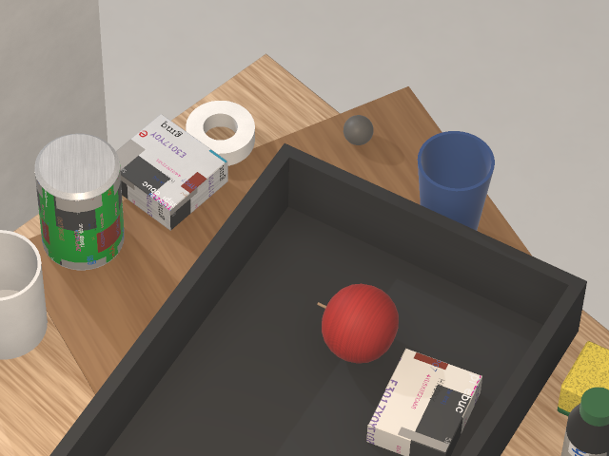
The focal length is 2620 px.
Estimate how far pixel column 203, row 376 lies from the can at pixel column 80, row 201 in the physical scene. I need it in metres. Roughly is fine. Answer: 0.2 m
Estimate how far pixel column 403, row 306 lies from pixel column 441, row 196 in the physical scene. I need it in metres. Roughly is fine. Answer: 0.1 m
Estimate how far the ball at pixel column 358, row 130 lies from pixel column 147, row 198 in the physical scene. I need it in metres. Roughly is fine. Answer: 0.2 m
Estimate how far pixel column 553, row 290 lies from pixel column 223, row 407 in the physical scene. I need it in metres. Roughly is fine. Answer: 0.3 m
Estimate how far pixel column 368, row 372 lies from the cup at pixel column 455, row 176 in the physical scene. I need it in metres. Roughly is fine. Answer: 0.2 m
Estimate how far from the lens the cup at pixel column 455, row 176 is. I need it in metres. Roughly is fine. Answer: 2.3 m
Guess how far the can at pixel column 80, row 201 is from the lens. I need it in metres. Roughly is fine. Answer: 2.3 m
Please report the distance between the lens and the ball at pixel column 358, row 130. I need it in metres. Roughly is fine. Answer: 2.4 m
